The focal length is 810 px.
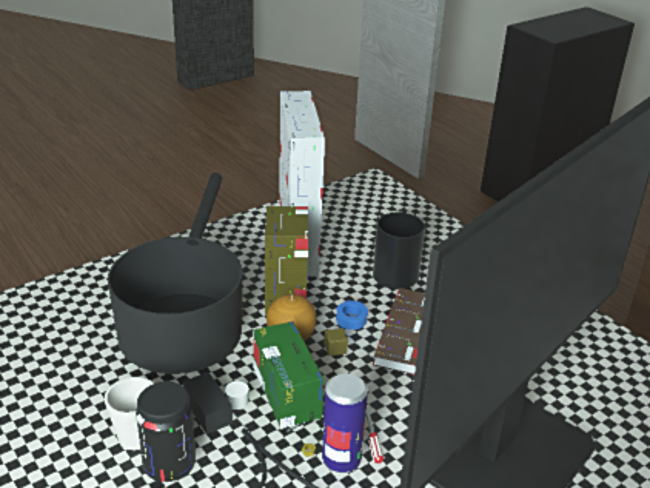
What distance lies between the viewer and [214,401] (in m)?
1.117

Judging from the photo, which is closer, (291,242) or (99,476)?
(99,476)

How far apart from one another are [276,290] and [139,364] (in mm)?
241

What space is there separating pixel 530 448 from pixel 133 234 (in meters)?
1.821

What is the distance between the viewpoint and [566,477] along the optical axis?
1.057 meters

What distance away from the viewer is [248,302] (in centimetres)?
135.8

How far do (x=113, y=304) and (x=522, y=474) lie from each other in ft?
2.050

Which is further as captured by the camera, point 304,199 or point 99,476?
point 304,199

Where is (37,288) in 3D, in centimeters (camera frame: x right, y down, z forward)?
(-48.2, 7.5, 137.0)

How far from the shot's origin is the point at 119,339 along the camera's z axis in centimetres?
123.0

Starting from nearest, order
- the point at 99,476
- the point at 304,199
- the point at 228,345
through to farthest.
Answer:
the point at 99,476, the point at 228,345, the point at 304,199

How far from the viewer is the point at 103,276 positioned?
140.5cm

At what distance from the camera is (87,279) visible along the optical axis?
4.580 feet

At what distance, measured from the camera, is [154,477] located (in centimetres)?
103.7

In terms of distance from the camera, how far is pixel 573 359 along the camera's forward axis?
1267 millimetres

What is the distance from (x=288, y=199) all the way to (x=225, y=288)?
18.2 cm

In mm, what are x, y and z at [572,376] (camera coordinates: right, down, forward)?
(380, 204, 1234)
